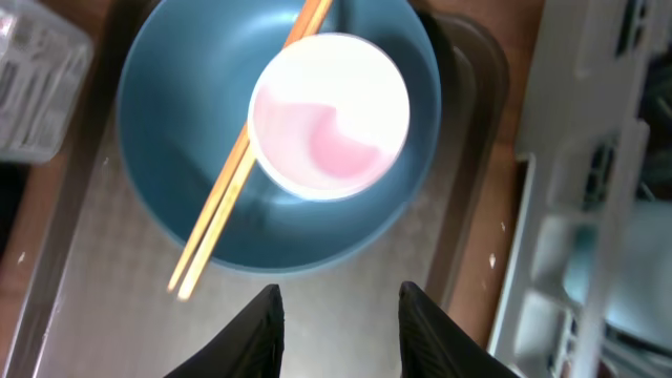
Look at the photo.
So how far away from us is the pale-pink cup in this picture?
160mm
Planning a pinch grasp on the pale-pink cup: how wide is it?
75mm
